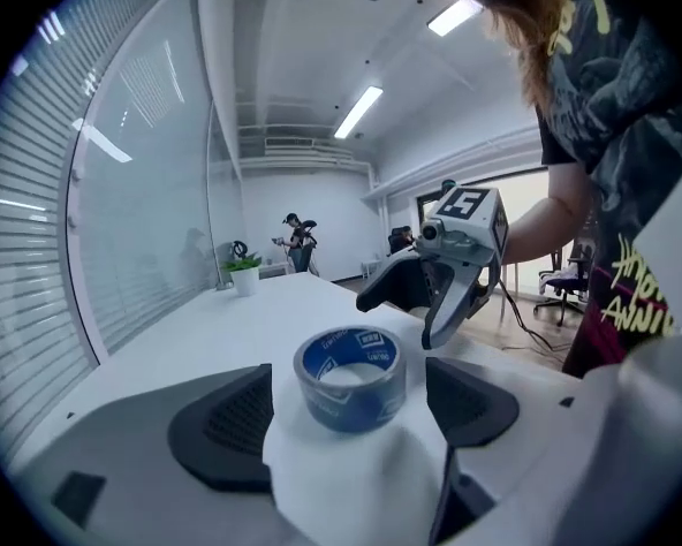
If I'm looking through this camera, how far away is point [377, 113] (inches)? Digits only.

93.4

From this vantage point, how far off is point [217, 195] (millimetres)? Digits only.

1319

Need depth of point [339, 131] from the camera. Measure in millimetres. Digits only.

2349

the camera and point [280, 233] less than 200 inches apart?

Yep.

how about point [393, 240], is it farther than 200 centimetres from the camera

Yep.

